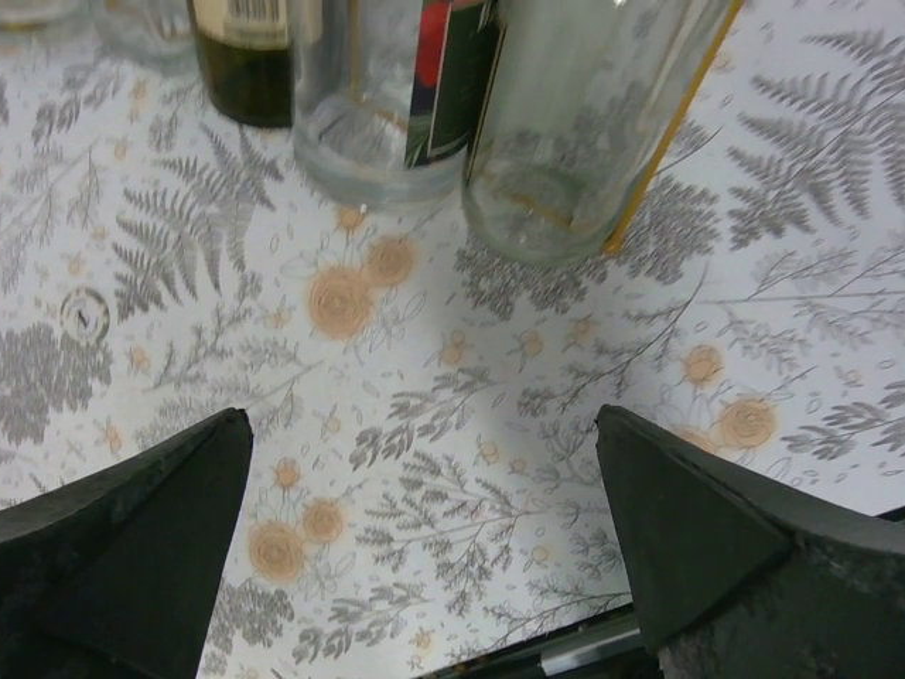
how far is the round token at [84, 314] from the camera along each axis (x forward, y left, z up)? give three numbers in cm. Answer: [42.5, 23.9, 2.2]
